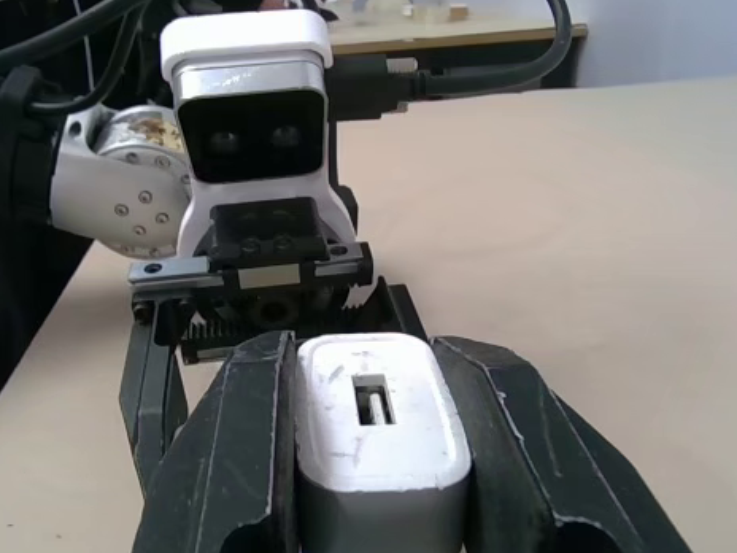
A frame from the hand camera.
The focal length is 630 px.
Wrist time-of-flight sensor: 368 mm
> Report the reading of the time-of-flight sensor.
368 mm
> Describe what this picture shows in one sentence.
Dark gripper jaws hold a small white and grey block with a slot in its top, with a white and black robot arm behind it over a beige tabletop.
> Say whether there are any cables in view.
Yes, there are black cables near the top of the photo.
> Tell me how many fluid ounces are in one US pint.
There are 16 US fluid ounces in one US pint.
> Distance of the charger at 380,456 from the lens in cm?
Approx. 7.6 centimeters.
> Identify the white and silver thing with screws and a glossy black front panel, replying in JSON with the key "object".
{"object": "robot arm"}
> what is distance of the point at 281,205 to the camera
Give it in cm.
Approx. 19.0 centimeters.
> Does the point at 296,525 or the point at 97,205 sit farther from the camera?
The point at 97,205.
